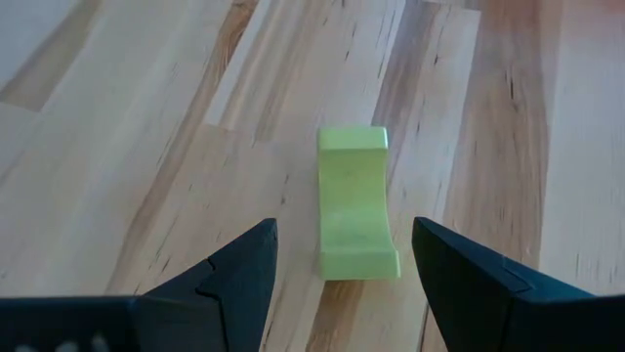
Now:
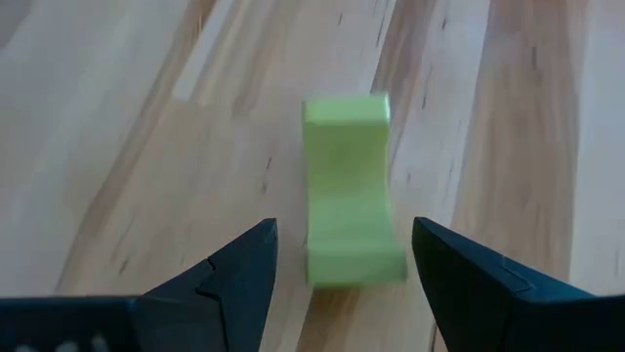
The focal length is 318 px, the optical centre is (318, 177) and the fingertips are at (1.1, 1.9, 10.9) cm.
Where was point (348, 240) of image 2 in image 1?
[354, 244]
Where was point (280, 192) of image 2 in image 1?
[297, 203]
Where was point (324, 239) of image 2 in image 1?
[333, 243]
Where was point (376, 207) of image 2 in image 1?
[375, 218]
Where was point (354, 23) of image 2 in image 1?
[358, 61]
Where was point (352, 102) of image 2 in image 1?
[357, 133]
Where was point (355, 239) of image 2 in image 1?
[359, 243]
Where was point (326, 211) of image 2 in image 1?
[335, 221]
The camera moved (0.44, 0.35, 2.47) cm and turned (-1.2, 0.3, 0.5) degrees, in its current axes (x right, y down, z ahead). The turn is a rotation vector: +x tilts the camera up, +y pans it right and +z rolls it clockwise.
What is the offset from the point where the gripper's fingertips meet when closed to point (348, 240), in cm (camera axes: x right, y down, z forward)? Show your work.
Match in image 1: (354, 244)
Lens distortion: small
Without the rotation = (354, 244) rotated by (1.2, -0.3, -0.5) degrees = (353, 237)
Shift in x = 353 - 348 = 5 px, too small to triangulate
Depth ≈ 10.0 cm
Right of the camera = (x - centre x) * depth / focal length = (348 - 318) * 10.0 / 318 = 0.9 cm
Down from the camera = (y - centre y) * depth / focal length = (240 - 177) * 10.0 / 318 = 2.0 cm
From the fingertips = (right, down, depth) - fingertips = (0.9, 2.0, 10.0) - (1.1, 1.9, 10.9) = (-0.2, 0.1, -0.9) cm
Between the fingers? yes
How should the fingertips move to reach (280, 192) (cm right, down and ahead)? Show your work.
Match in image 1: (297, 203)
Lens distortion: small
Without the rotation = (297, 203) rotated by (1.2, -0.3, -0.5) degrees = (296, 197)
Shift in x = 296 - 280 = 16 px
Pixels from centre = 296 - 318 = -22 px
Depth = (focal length * move right - pixels from centre * move ahead) / shift = (318 * 0.44 - (-22) * 2.47) / 16 = (139.92 - (-54.34)) / 16 = 194.26 / 16 = 12.1 cm
Right of the camera = (x - centre x) * depth / focal length = (280 - 318) * 12.1 / 318 = -1.4 cm
Down from the camera = (y - centre y) * depth / focal length = (192 - 177) * 12.1 / 318 = 0.6 cm
From the fingertips = (right, down, depth) - fingertips = (-1.4, 0.6, 12.1) - (1.1, 1.9, 10.9) = (-2.5, -1.3, 1.2) cm
Between the fingers? no
